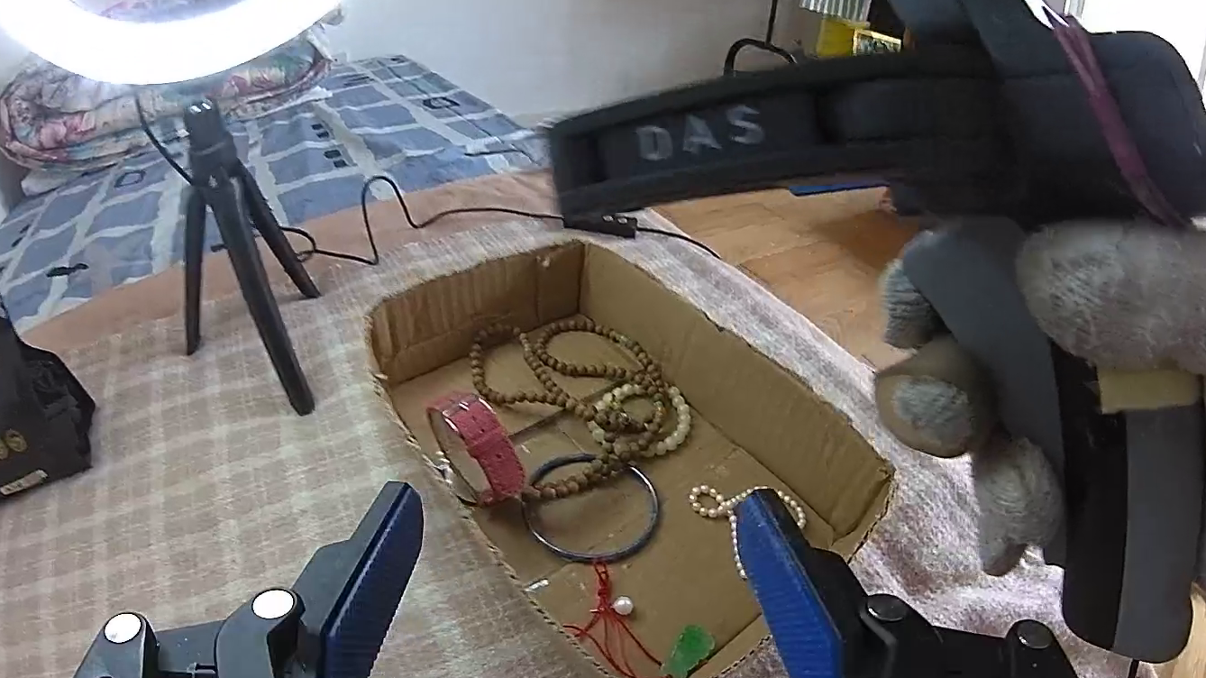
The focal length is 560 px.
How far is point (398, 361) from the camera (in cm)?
33.4
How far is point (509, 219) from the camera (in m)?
0.525
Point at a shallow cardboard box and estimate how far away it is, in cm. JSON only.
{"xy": [760, 426], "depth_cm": 30.1}
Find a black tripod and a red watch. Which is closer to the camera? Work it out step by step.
Black tripod: pixel (223, 187), depth ≈ 27.5 cm
Red watch: pixel (479, 451), depth ≈ 24.0 cm
Depths: 24.0 < 27.5
Answer: red watch
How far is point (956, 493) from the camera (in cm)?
29.0
